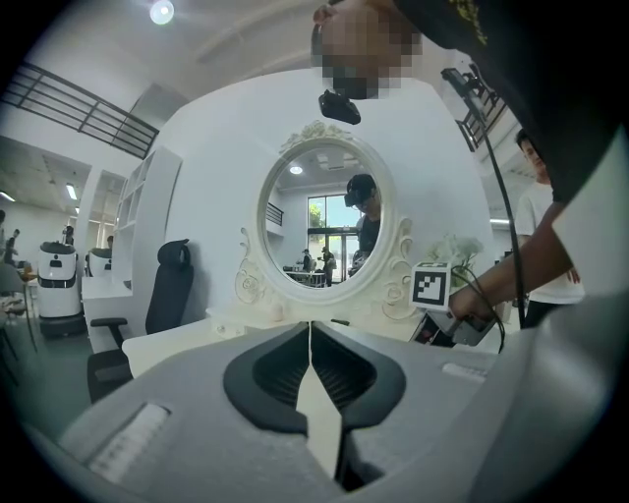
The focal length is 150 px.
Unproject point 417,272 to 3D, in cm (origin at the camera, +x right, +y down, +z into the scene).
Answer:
(17.4, 3.7, 21.7)

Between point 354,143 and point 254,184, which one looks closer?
point 354,143

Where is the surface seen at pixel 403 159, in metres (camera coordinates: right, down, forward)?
(0.347, -0.348, 0.464)

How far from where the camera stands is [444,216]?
16.12 inches

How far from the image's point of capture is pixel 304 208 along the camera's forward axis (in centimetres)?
57.7

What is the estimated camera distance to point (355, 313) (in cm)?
43.5

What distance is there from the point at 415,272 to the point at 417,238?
0.944 feet

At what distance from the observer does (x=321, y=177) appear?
1.835 feet

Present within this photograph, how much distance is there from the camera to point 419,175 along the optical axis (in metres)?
0.44

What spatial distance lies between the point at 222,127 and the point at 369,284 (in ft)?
4.55

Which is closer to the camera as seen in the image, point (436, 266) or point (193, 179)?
point (436, 266)

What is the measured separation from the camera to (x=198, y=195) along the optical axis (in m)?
0.78

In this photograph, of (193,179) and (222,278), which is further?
(193,179)

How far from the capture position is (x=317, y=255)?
1.769 feet

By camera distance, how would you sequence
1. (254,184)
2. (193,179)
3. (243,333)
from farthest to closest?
(193,179) > (254,184) > (243,333)

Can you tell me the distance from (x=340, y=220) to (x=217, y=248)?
605 mm

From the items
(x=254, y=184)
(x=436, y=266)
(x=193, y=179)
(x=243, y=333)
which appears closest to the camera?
(x=436, y=266)

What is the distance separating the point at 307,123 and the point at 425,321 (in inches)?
34.28

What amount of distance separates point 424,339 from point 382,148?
0.64 m

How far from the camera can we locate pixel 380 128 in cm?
49.7

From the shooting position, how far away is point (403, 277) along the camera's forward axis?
40.3 centimetres

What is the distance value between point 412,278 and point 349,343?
0.21 m

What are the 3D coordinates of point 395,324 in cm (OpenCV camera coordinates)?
(25.3, 22.8, 39.2)
